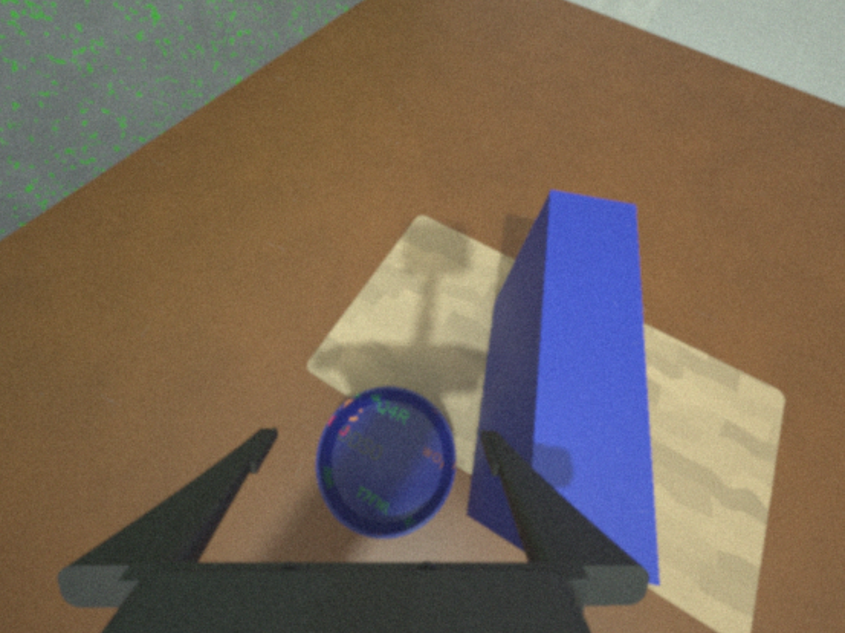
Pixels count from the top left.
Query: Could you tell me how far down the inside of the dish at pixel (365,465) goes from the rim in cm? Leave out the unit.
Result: 2.2
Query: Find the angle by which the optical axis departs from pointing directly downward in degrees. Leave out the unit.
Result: 23
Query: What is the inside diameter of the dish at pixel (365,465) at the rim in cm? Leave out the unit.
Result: 10.7
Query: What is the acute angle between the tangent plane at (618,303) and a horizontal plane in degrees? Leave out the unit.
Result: 0
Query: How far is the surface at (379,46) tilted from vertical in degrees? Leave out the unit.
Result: 90
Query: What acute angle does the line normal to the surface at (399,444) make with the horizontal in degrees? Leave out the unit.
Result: 90
